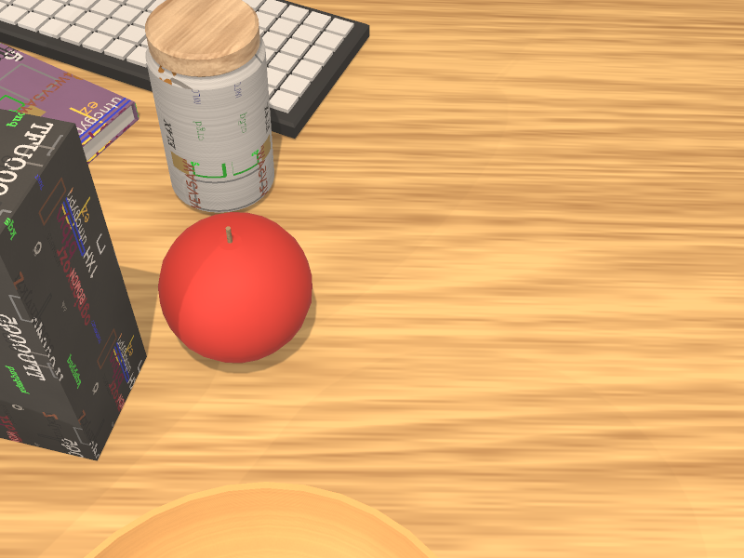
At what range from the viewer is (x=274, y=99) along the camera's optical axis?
0.595 m

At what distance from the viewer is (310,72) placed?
0.614 meters

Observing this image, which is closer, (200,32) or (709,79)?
(200,32)

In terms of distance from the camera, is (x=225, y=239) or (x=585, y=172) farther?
(x=585, y=172)

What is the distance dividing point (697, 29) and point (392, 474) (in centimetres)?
46.9

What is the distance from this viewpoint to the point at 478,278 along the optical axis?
52.4cm

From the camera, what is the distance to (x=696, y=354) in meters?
0.495

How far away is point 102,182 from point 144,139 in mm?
47

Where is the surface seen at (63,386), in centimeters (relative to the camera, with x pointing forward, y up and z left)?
(38.3, -4.8, 13.8)

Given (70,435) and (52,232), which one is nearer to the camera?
(52,232)

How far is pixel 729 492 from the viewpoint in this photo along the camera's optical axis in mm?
442

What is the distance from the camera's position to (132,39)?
0.630m

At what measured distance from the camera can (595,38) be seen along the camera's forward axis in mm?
680

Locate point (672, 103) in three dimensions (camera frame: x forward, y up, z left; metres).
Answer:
(0.634, 0.130, -0.223)

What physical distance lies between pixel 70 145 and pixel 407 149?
29.1 cm

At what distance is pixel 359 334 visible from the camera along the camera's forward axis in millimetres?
495

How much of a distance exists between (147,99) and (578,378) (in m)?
0.359

